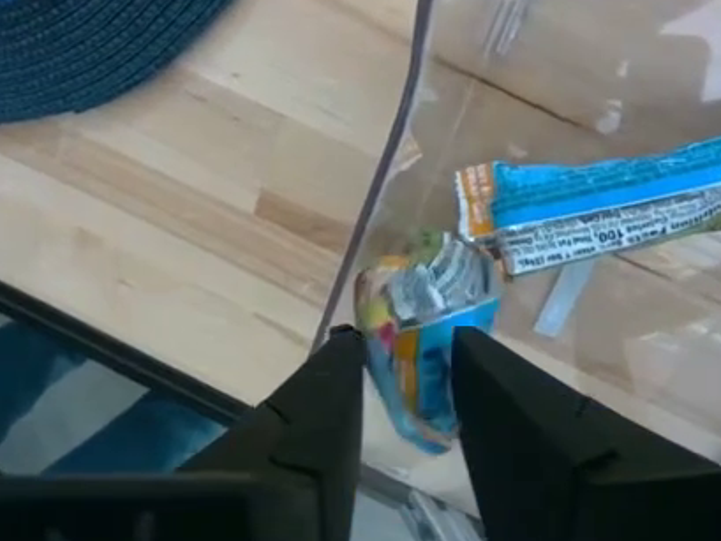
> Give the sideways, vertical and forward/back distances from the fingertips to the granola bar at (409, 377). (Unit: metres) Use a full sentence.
Along the gripper's own axes, the granola bar at (409, 377) is offset from the fingertips by 0.002 metres left, 0.002 metres down and 0.005 metres back.
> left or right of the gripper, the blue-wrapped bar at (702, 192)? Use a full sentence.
Relative to the end effector, the blue-wrapped bar at (702, 192) falls on the right.
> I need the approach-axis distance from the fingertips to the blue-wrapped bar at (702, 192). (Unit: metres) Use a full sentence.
The axial distance from the jaws to the blue-wrapped bar at (702, 192) is 0.057 metres.
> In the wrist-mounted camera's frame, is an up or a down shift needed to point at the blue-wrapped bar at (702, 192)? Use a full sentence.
Going by the hand-eye camera, the hand must shift toward the blue-wrapped bar at (702, 192) up.
